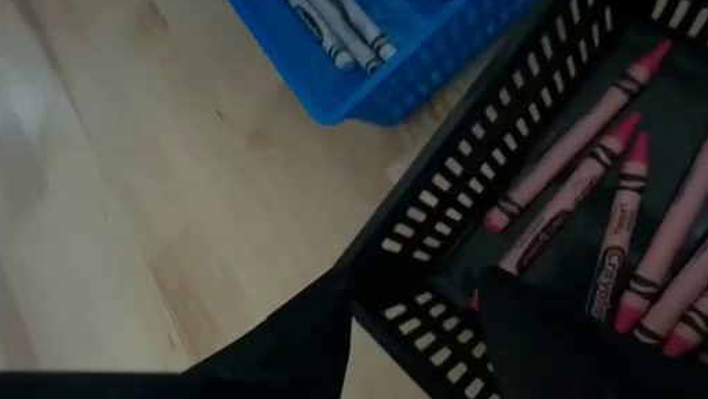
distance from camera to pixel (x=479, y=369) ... 14.2 centimetres
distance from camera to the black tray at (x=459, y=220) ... 16.9 centimetres
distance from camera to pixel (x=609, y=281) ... 14.6 centimetres
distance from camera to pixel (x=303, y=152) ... 22.2 centimetres
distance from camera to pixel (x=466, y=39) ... 16.2 centimetres
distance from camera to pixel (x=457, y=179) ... 15.1 centimetres
